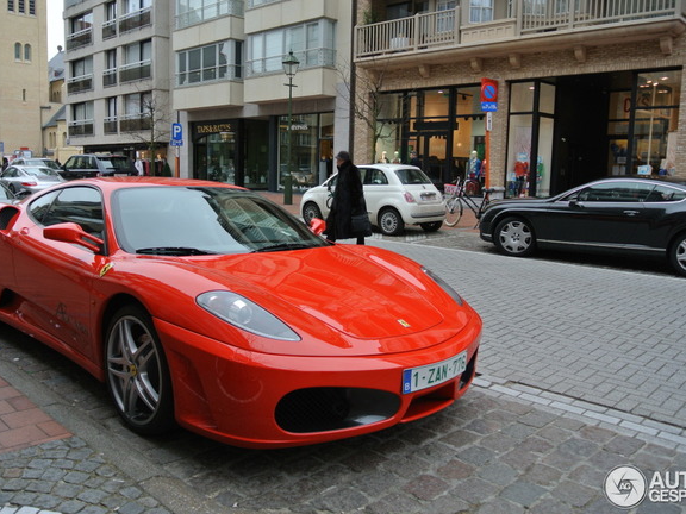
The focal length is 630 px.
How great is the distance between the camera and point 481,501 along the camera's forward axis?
9.55 ft

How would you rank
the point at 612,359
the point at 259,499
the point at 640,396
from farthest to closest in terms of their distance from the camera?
the point at 612,359 > the point at 640,396 > the point at 259,499

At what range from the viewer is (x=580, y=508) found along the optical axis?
289 cm

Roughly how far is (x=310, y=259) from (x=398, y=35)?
2196 centimetres

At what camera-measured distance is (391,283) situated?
12.8ft

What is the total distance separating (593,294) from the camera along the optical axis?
26.4 feet

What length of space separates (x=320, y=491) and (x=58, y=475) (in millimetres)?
1275

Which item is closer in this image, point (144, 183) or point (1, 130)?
point (144, 183)

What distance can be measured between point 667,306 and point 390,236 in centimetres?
777

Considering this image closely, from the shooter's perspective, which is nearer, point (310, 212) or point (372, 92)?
point (310, 212)

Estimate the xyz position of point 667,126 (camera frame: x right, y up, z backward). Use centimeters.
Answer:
(943, 379, -1856)

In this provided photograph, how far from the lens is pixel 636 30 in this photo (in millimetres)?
17642

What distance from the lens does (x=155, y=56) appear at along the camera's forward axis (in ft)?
127

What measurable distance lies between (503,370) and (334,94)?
927 inches

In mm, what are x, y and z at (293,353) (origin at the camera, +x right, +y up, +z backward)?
(-226, -444, -2885)

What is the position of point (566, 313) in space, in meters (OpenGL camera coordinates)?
(2.42, -0.61, -6.89)

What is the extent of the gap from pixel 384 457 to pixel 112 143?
149ft

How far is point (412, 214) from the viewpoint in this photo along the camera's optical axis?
47.0 ft

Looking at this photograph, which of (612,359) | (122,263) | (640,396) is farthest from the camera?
(612,359)

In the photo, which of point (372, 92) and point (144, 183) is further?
point (372, 92)

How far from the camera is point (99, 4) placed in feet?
148

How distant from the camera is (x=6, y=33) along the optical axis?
229 ft

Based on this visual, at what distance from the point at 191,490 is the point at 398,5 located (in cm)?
2567
